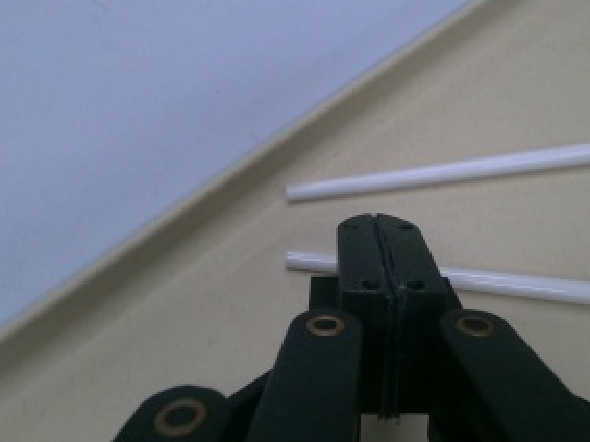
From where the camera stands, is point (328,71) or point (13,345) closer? point (13,345)
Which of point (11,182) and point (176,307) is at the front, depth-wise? point (176,307)
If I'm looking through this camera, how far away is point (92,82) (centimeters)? 14.8
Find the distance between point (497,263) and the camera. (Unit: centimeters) 11.0
